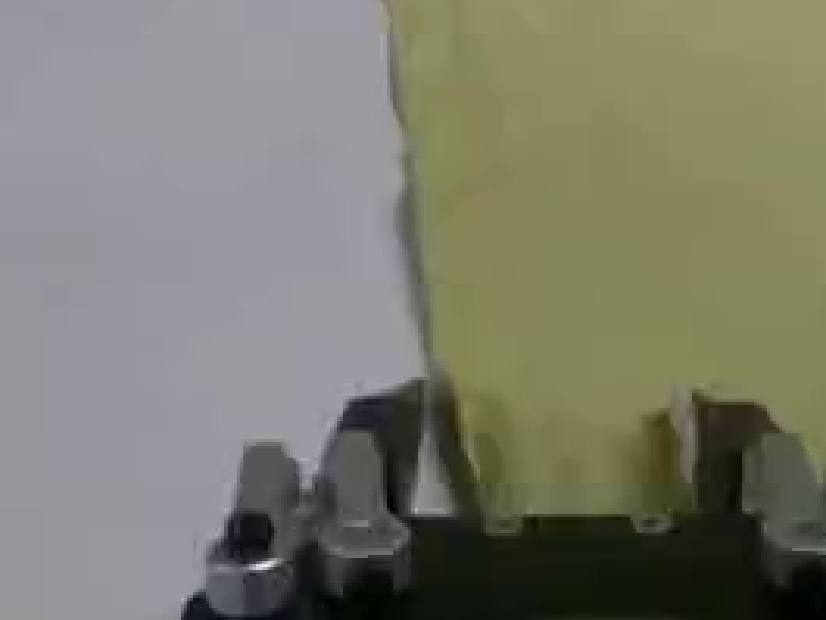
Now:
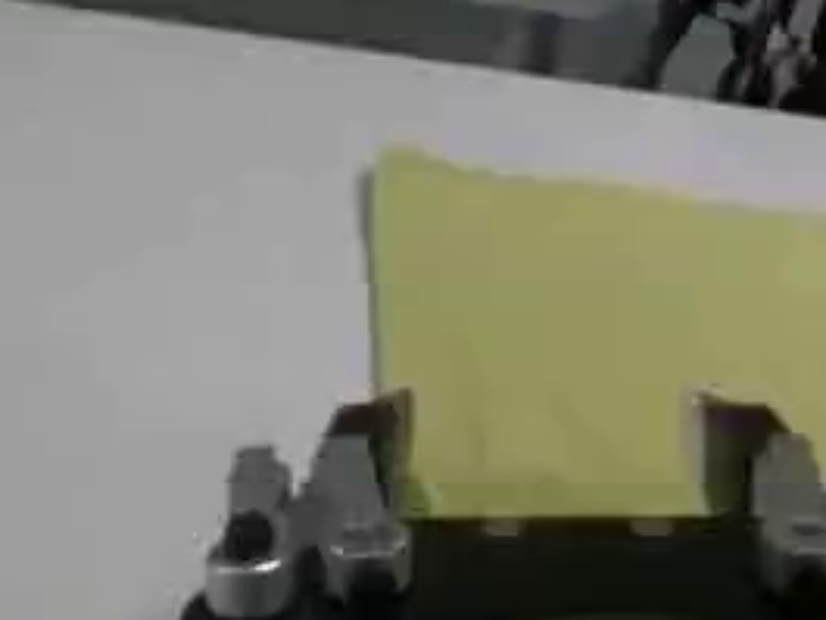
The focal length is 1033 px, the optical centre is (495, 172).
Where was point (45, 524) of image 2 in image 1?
[121, 120]
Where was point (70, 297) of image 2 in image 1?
out of view
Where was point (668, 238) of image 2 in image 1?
out of view
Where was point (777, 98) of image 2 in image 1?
out of view
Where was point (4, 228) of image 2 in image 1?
out of view
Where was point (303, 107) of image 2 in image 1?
out of view
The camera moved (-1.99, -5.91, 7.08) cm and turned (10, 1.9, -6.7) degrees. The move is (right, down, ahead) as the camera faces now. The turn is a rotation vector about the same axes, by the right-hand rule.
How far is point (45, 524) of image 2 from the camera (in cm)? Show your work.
In image 1: (121, 120)
Lens distortion: small
Corrected for the turn = (121, 120) rotated by (-10, -1.9, 6.7) degrees = (79, 255)
Parallax in y = 255 - 524 = -269 px
Pixels from centre = 255 - 172 = 83 px
Depth = (focal length · move down - pixels from centre · move ahead) / parallax = (1033 · (-5.91) - 83 · 7.08) / (-269) = (-6105.03 - 587.64) / (-269) = -6692.67 / (-269) = 24.9 cm
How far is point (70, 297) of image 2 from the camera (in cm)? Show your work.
In image 1: out of view, so can't triangulate
Depth by eye ≈ 32.3 cm
